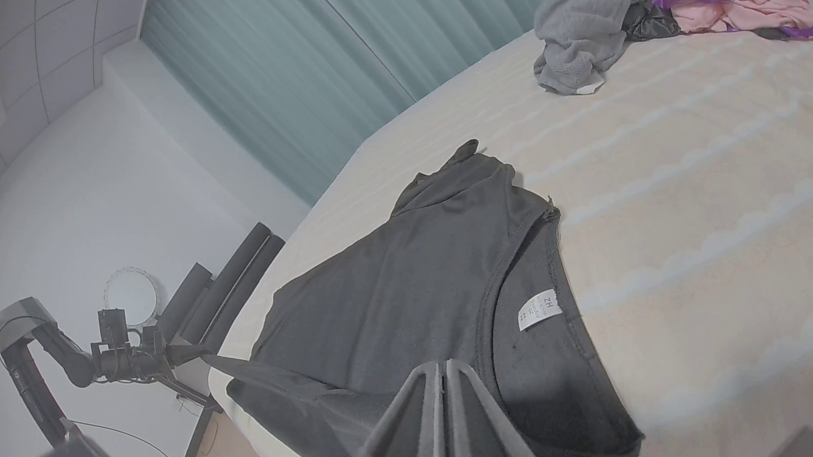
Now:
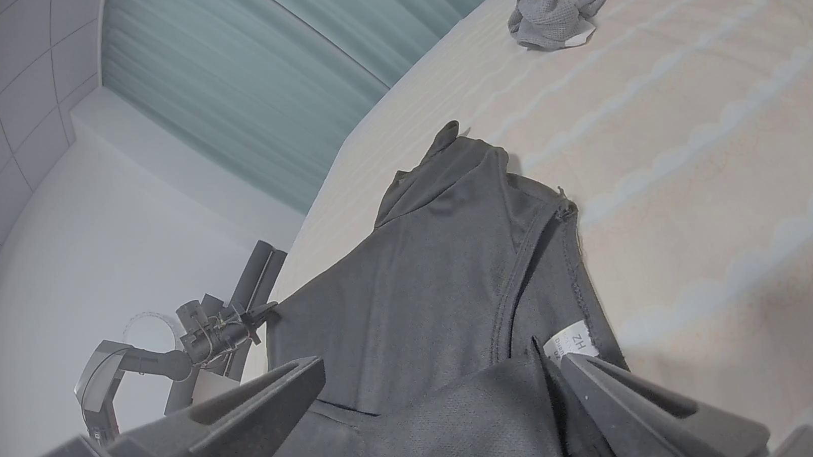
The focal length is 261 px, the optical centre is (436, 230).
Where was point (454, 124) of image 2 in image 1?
[474, 142]
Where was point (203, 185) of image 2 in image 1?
[216, 157]
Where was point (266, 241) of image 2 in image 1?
[265, 224]
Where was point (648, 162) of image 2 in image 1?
[619, 187]
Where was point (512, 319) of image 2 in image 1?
[499, 288]
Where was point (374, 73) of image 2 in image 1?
[401, 83]
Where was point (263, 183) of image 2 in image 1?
[274, 167]
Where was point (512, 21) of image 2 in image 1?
[537, 64]
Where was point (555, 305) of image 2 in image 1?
[534, 278]
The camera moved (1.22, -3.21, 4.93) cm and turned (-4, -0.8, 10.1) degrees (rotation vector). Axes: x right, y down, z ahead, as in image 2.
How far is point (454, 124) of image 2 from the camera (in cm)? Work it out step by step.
Match in image 1: (474, 142)
Lens distortion: small
Without the rotation = (474, 142) rotated by (4, 0.8, -10.1) degrees = (461, 115)
Shift in y = 115 - 124 = -9 px, too small to triangulate
Depth by eye: about 30.7 cm
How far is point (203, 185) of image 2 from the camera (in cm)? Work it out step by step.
Match in image 1: (216, 157)
Lens distortion: too large to triangulate
Depth by eye: about 179.4 cm
